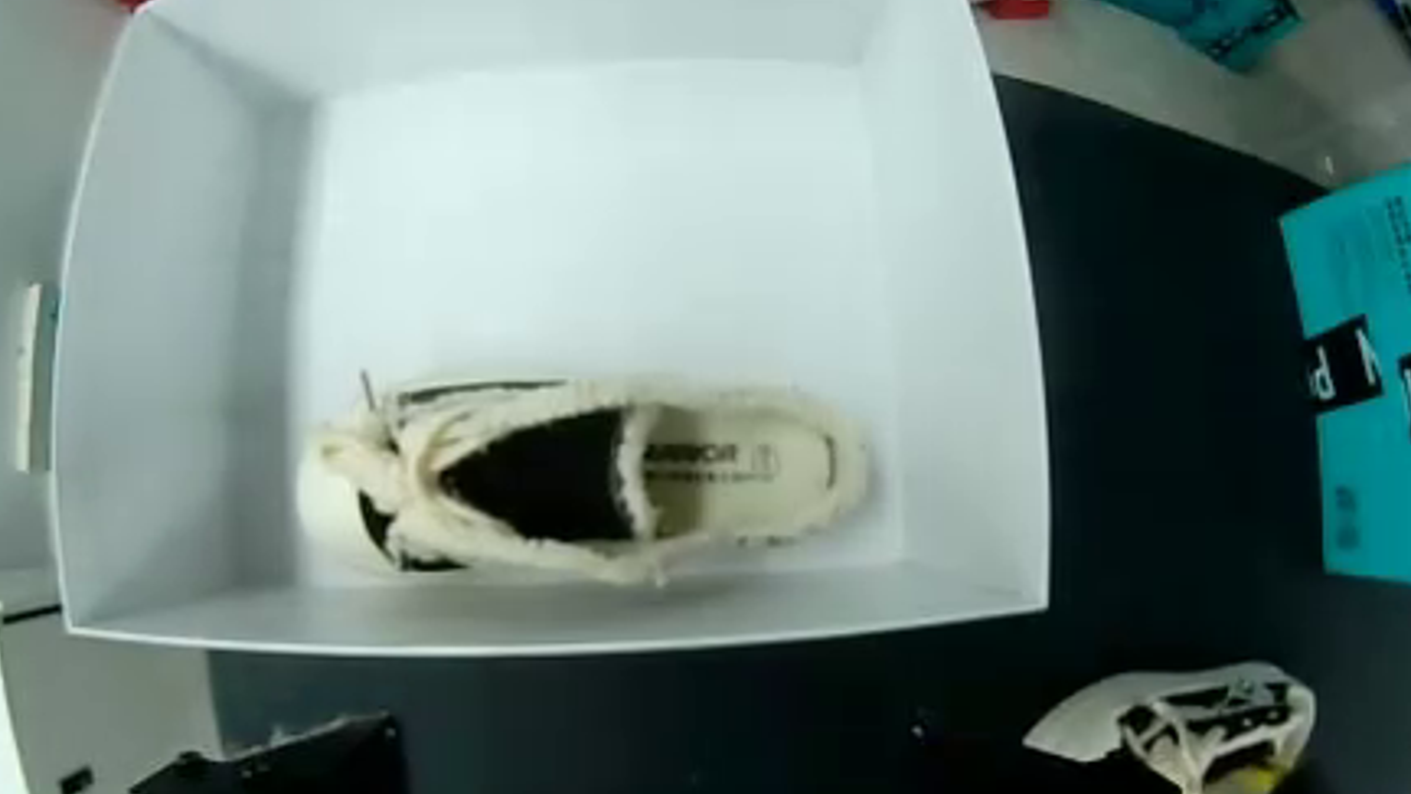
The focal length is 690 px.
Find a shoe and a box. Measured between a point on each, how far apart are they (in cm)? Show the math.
Shoe: at (583, 478), depth ≈ 28.5 cm
Box: at (664, 129), depth ≈ 34.0 cm
Difference across the image ≈ 19.4 cm
Depth difference = 34.0 - 28.5 = 5.5 cm
Distance = √(difference across the image² + depth difference²) = √(19.4² + 5.5²) = 20.2 cm
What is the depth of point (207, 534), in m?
0.32
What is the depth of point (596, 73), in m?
0.34
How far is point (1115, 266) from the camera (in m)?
0.34
